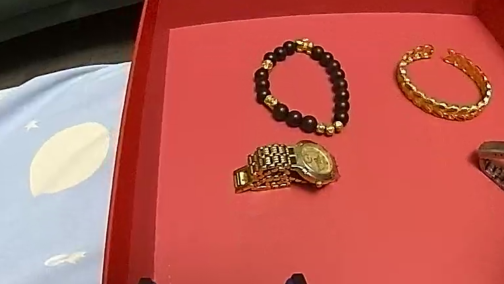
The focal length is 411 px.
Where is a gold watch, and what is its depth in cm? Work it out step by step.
Pixel: (286, 164)
Endpoints: (235, 169), (336, 163)
Size in pixels = sqrt((336 - 235)^2 + (169 - 163)^2) = 101 px
Physical size: about 4.6 cm
Distance from the camera = focal length * physical size / size in pixels = 411 * 4.6 / 101 = 18.7 cm
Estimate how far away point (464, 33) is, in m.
0.236
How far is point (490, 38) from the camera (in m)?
0.231
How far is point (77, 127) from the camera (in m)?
0.226
